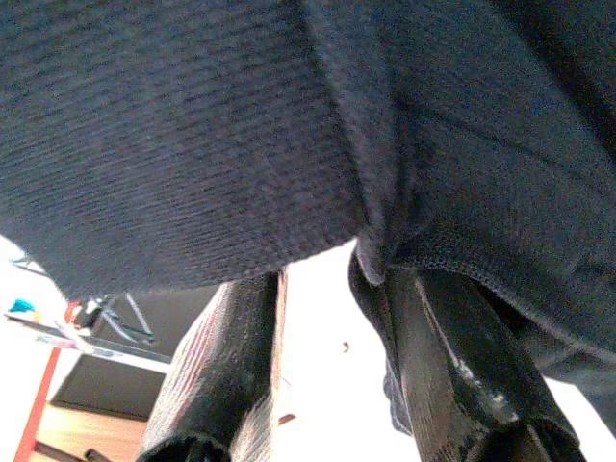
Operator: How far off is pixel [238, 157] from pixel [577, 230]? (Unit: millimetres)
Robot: 67 mm.
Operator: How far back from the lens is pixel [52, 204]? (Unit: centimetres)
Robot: 6.1 cm.
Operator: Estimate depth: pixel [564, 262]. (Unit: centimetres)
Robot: 7.6 cm.
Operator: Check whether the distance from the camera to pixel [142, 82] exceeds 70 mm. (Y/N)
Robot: N.
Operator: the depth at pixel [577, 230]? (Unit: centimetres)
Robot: 7.7 cm.
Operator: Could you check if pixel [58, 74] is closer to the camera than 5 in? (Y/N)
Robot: Y.
